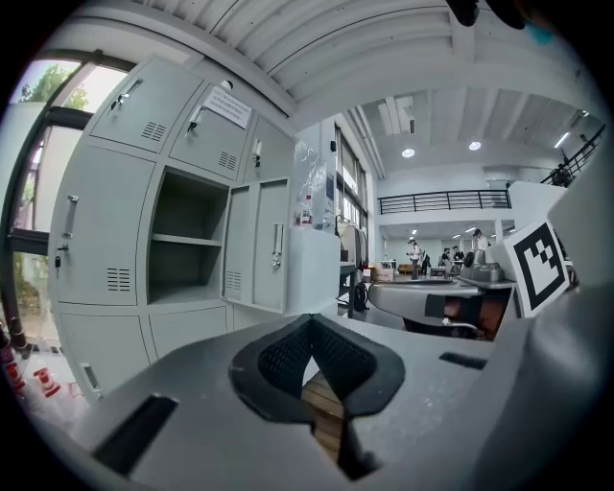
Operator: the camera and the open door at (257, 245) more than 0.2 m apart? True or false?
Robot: True
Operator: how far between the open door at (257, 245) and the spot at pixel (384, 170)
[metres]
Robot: 7.66
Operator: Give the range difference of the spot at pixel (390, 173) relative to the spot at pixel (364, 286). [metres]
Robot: 3.99
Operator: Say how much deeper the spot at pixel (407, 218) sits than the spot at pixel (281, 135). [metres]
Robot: 4.97
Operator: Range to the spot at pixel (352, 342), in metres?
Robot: 0.06
